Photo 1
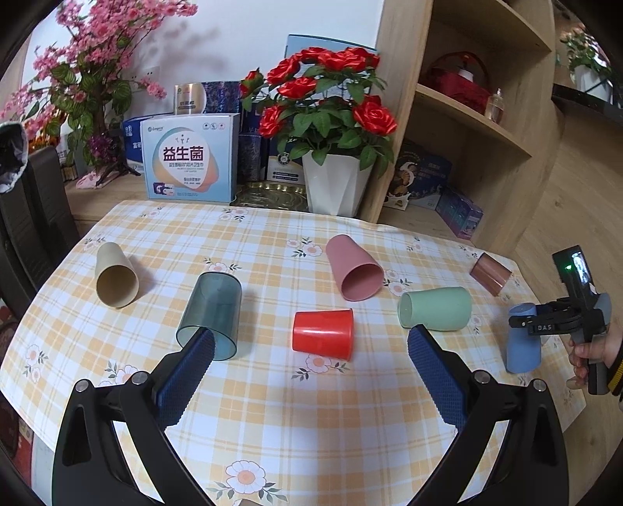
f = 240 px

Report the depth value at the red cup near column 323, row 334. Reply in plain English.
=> The depth at the red cup near column 323, row 334 is 24.9 cm.
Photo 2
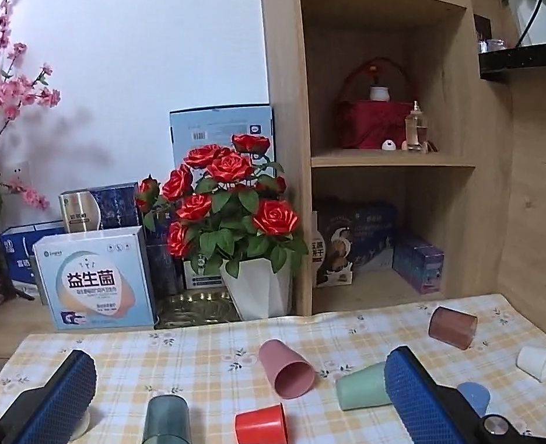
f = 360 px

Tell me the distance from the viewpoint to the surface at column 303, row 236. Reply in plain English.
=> From where the picture was taken, the surface at column 303, row 236 is about 70.9 cm away.
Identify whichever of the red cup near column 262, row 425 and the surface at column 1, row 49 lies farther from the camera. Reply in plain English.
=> For the red cup near column 262, row 425 versus the surface at column 1, row 49, the deeper object is the surface at column 1, row 49.
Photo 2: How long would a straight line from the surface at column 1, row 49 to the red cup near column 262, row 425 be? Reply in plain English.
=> Between the surface at column 1, row 49 and the red cup near column 262, row 425, the distance is 123.8 cm.
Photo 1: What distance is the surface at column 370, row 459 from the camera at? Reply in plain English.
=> Seen from the camera, the surface at column 370, row 459 lies at a depth of 18.0 cm.
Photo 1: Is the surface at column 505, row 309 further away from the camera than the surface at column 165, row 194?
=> No.
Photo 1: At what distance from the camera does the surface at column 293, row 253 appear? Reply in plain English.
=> Relative to the camera, the surface at column 293, row 253 sits at a depth of 43.2 cm.
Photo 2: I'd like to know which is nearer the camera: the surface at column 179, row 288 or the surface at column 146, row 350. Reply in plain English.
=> For the surface at column 179, row 288 versus the surface at column 146, row 350, closer to the camera is the surface at column 146, row 350.
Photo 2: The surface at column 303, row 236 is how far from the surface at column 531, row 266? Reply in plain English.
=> The surface at column 531, row 266 and the surface at column 303, row 236 sit about 56.4 cm from each other.
